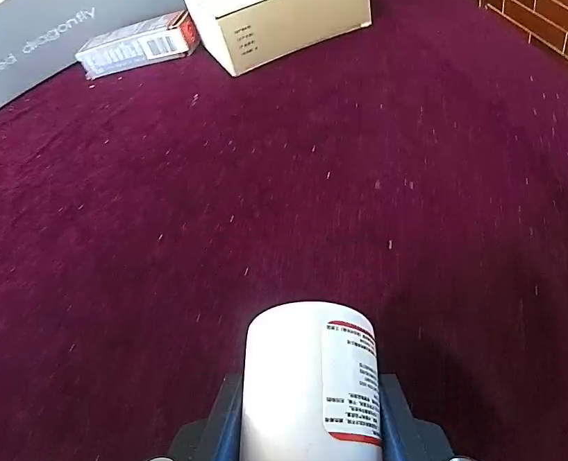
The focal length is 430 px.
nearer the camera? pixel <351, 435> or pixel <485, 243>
Of pixel <351, 435> and pixel <485, 243>, the one in front from the camera's view is pixel <351, 435>.
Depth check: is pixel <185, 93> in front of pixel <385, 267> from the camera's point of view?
No
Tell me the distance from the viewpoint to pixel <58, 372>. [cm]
The depth of pixel <58, 372> is 15.3cm.
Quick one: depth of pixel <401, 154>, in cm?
The image puts pixel <401, 154> at a depth of 18.0cm.
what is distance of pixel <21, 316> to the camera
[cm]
Along the camera's viewing axis, pixel <21, 316> is 17.6cm out.
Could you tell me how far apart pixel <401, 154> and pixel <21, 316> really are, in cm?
The real-world distance between pixel <401, 154> and pixel <21, 316> is approximately 19.2cm.
